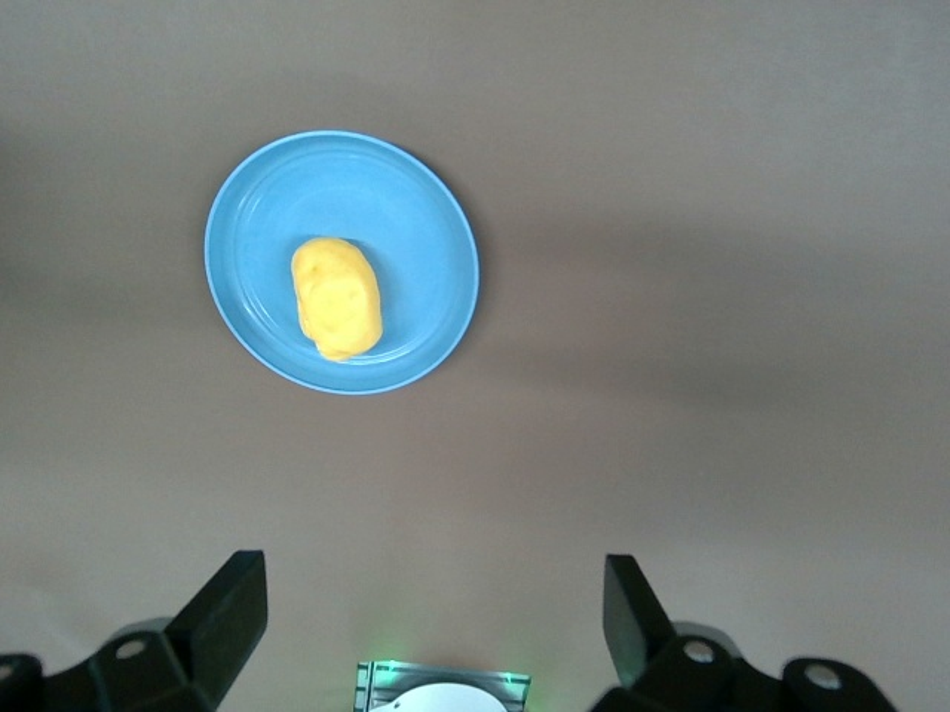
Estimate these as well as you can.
Question: For alignment with the plate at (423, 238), what lateral step should the arm take, in centimetres?
Answer: left by 2.7

Question: How far are the tips of the gripper jaws from the potato, in centimetres? Digits only.
Answer: 26.7

Question: Report the depth value at the plate. (Unit: centimetres) Digits only.
Answer: 42.2

